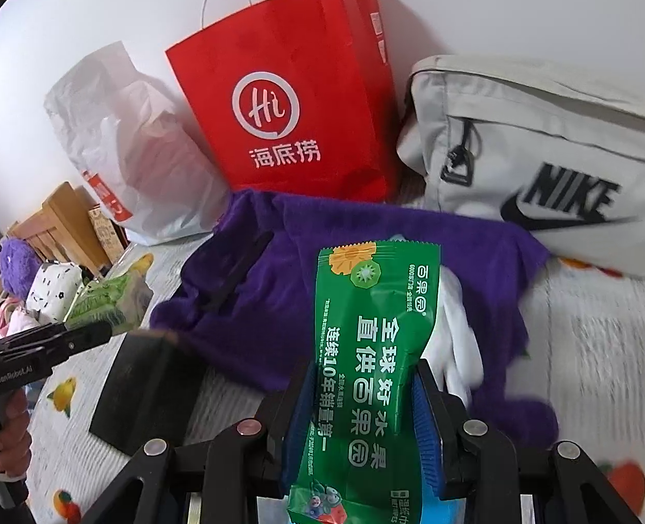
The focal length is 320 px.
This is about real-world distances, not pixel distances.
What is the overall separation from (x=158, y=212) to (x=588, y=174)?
509mm

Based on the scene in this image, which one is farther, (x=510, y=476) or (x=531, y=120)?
(x=531, y=120)

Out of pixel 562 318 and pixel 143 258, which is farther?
pixel 143 258

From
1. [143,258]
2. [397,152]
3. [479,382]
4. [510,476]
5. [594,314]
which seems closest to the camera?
[510,476]

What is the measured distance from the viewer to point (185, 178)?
1.353ft

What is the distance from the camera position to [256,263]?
36.8 cm

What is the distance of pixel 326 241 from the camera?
0.358 meters

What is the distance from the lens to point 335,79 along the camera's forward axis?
275 mm

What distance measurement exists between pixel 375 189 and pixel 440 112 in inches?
4.81

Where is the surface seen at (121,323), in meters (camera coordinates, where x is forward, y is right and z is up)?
(0.212, -0.161, -0.044)

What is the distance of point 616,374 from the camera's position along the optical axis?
161 mm

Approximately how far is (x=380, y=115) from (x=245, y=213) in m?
0.207

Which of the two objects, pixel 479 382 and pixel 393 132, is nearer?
pixel 479 382

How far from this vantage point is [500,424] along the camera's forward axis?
15.2 centimetres

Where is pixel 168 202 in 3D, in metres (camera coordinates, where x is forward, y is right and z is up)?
(0.408, -0.219, 0.086)

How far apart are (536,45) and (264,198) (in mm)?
397

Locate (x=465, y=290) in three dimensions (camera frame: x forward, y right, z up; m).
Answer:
(0.260, 0.126, -0.024)

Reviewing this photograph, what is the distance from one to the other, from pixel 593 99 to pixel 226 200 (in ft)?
1.564

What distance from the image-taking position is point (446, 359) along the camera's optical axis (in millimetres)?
192

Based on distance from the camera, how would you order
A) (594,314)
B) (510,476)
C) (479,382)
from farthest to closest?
(594,314)
(479,382)
(510,476)

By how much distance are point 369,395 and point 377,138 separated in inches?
11.09

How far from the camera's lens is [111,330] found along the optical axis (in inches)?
8.22

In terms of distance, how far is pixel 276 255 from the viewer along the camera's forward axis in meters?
0.366
